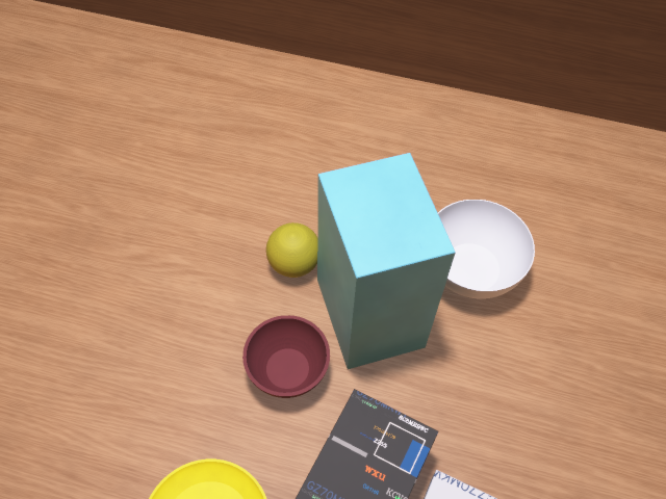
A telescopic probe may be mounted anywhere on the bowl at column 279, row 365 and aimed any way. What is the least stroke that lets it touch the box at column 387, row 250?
approximately 18 mm

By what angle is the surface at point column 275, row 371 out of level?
approximately 0 deg

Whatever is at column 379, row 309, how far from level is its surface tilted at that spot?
approximately 90 deg

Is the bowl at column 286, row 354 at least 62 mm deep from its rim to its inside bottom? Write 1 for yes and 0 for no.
0

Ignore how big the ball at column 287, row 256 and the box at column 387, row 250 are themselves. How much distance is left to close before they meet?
approximately 5 mm

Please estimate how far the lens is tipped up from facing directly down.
approximately 31 deg

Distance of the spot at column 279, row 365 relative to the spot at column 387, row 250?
approximately 242 mm

